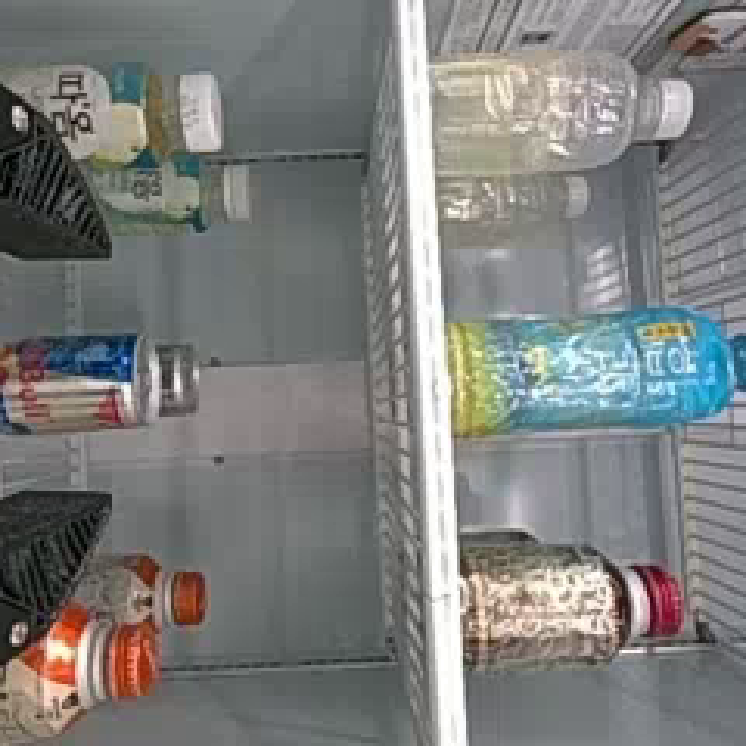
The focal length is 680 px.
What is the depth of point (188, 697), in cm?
54.7
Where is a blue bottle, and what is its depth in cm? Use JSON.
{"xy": [632, 368], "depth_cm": 34.4}
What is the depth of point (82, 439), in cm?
62.3
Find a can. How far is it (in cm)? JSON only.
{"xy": [41, 383], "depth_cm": 35.1}
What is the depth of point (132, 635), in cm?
34.9
